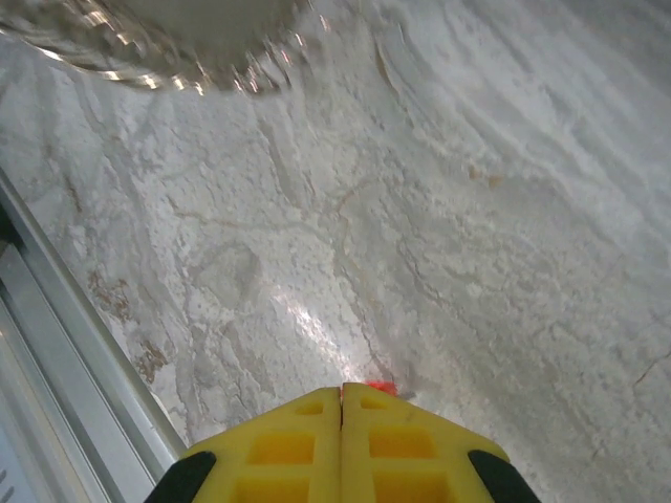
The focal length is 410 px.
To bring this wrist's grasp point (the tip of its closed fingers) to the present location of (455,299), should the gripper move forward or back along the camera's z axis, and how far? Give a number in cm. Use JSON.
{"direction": "forward", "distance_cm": 5.0}

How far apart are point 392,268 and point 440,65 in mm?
78

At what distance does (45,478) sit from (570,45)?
0.315 m

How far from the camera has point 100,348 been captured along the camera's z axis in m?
0.213

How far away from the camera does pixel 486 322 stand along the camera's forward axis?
0.454ft

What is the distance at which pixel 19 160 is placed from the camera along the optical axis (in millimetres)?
254

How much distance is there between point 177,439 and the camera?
0.615 ft

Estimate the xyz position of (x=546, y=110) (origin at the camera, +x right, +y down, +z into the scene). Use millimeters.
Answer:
(71, -48, 137)

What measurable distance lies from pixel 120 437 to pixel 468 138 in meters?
0.212

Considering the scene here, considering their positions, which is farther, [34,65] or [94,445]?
[34,65]

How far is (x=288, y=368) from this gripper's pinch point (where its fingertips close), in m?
0.077

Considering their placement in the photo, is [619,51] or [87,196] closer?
[619,51]

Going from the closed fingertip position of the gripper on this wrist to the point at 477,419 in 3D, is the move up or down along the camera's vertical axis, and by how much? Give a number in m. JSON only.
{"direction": "down", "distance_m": 0.021}

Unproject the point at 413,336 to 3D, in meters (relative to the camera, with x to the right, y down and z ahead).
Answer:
(0.028, 0.031, 0.148)

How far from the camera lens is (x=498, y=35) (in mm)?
145

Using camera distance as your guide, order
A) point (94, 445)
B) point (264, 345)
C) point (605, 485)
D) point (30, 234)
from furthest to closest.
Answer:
point (30, 234), point (94, 445), point (264, 345), point (605, 485)

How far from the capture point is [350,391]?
0.281ft

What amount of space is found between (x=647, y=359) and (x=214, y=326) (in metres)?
0.160

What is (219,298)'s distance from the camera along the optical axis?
183mm

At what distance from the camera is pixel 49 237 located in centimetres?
23.5

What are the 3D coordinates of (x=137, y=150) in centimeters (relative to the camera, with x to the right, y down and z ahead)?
(-10.4, -5.3, 21.2)

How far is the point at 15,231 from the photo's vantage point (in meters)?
0.250

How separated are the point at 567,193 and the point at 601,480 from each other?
8.9 centimetres

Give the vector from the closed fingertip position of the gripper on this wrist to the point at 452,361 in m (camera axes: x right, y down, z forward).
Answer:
(0.039, 0.002, 0.048)

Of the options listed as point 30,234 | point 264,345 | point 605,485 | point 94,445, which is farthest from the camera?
point 30,234

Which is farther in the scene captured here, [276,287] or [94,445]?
[94,445]

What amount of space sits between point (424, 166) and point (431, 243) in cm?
2.9
